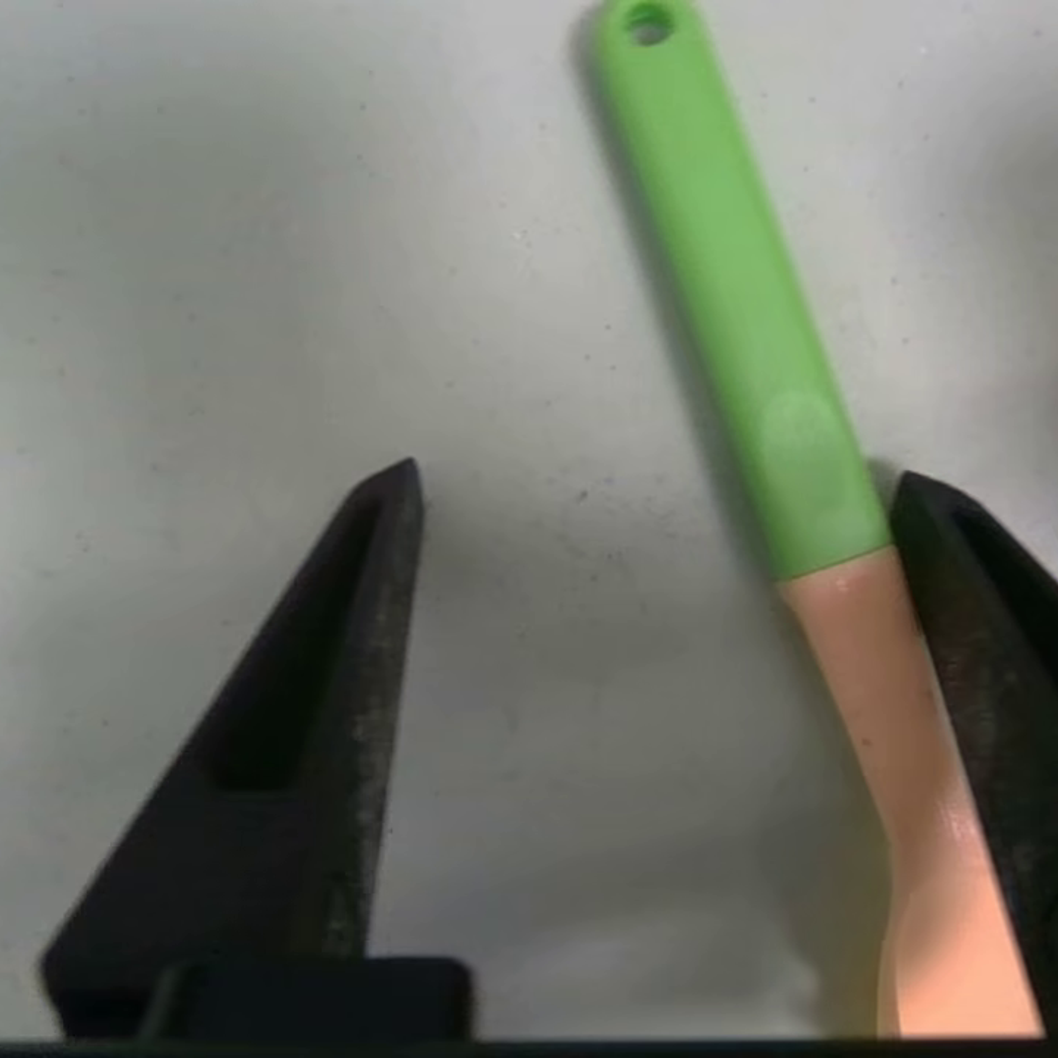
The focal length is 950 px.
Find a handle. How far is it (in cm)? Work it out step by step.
Location: (669, 100)
Edges: (679, 298), (789, 259)
Size in the image = sqrt((789 - 679)**2 + (298 - 259)**2) = 117 px
Real size ~ 1.5 cm
Distance = focal length * real size / size in the image = 950 * 1.5 / 117 = 12.2 cm
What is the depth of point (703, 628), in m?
0.13
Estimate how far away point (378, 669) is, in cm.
10.0
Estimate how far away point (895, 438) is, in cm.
12.8
